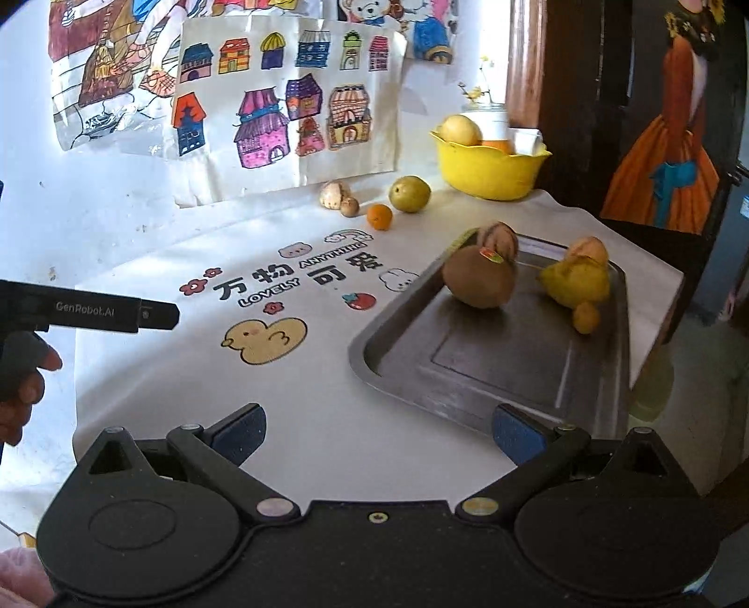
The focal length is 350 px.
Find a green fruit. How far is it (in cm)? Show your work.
Position in the image: (410, 194)
Edges: (391, 185), (427, 203)
Apparent span = √((427 - 391)² + (203 - 185)²) = 40 px
True span ≈ 5.5 cm
Depth = focal length · true span / apparent span = 350 · 5.5 / 40 = 48.1 cm
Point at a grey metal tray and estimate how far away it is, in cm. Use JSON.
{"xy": [604, 374], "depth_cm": 23.3}
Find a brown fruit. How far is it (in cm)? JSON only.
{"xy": [478, 282], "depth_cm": 28.4}
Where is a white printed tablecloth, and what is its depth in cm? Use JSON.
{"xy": [261, 285], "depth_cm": 33.5}
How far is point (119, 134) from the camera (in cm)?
28.6
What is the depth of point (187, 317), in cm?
29.2
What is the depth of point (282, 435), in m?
0.206
